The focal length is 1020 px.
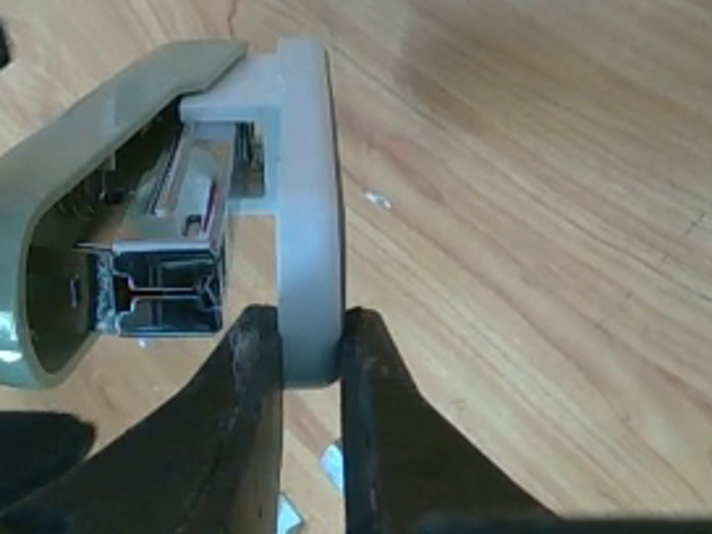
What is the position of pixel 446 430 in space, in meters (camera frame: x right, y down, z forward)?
(0.009, 0.015, 0.098)

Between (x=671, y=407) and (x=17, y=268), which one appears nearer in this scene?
(x=17, y=268)

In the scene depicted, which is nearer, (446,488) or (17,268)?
(446,488)

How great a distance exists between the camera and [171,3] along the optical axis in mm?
301

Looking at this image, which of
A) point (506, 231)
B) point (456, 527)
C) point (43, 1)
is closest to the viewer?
point (456, 527)

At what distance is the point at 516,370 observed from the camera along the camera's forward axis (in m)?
0.23

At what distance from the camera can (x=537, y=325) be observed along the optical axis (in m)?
0.22

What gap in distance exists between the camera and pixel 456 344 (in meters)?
0.24

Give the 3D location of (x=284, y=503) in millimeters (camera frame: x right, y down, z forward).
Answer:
(-8, 25, 110)

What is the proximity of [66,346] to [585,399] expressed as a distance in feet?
0.38

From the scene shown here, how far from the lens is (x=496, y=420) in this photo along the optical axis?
23.9cm

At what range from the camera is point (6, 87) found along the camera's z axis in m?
0.42

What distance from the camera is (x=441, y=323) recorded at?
0.802 ft

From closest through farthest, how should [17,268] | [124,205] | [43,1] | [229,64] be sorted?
[17,268], [124,205], [229,64], [43,1]

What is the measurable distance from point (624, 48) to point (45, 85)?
0.27m

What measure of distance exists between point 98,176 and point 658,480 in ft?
0.41

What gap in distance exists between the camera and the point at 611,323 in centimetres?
20.3

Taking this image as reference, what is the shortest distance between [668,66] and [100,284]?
0.10 m

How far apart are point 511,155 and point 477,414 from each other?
2.60 inches

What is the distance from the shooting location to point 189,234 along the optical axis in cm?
14.0

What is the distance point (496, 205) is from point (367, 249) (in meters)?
0.05

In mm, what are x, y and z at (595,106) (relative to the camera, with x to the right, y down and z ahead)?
(45, -31, 191)

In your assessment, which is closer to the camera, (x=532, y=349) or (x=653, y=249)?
(x=653, y=249)
